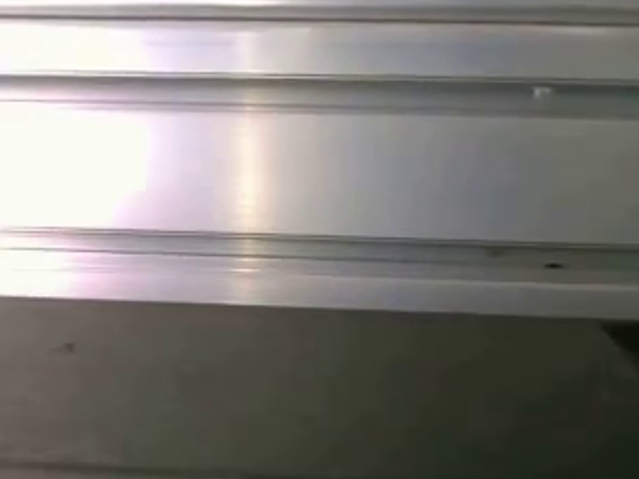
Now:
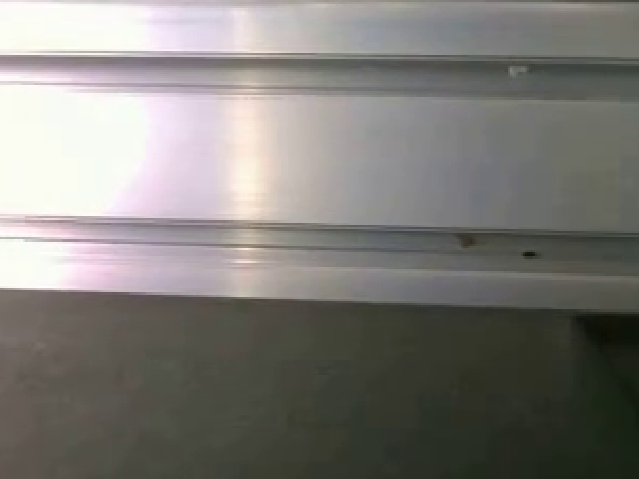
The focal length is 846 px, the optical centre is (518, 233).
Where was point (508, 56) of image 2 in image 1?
[514, 79]
